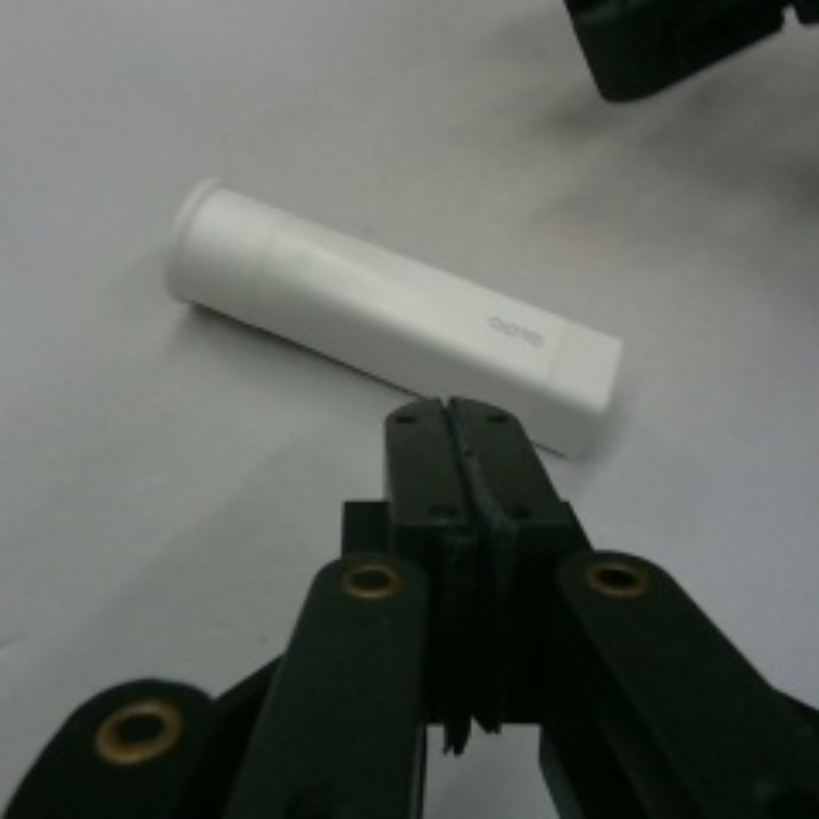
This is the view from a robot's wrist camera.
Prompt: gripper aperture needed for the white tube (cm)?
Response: ~2.4cm.

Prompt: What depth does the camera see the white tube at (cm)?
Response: ~14.1cm.

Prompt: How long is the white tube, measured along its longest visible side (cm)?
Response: ~8.7cm.

